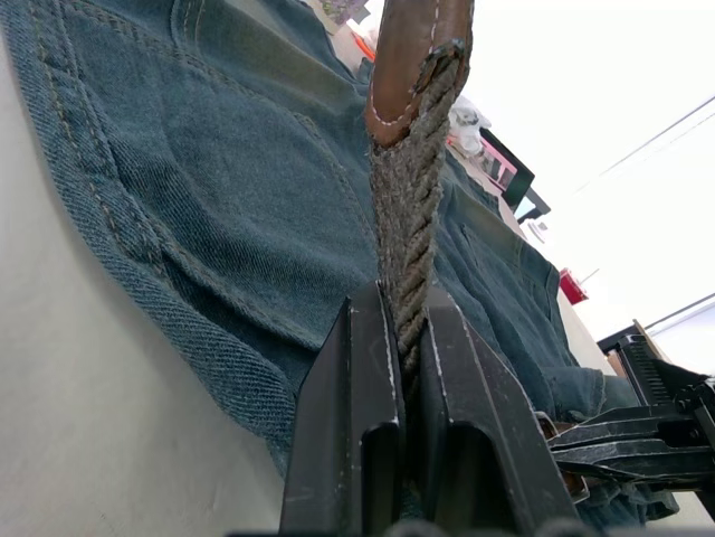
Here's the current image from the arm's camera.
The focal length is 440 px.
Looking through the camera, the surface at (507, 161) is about 40.8 inches away.
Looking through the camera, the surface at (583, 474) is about 7.8 inches away.
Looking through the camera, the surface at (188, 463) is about 4.2 inches away.
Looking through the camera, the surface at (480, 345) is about 2.7 inches away.
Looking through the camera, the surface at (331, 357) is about 2.7 inches away.
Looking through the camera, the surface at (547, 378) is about 11.8 inches away.
